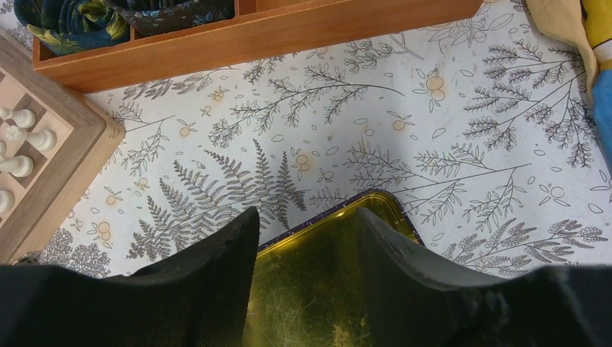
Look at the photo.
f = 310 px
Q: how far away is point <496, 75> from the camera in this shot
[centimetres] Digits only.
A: 22.9
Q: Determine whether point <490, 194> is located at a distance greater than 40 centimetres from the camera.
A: no
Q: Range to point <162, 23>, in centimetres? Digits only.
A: 21.3
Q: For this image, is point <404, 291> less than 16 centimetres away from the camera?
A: yes
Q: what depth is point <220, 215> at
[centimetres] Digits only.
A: 25.0
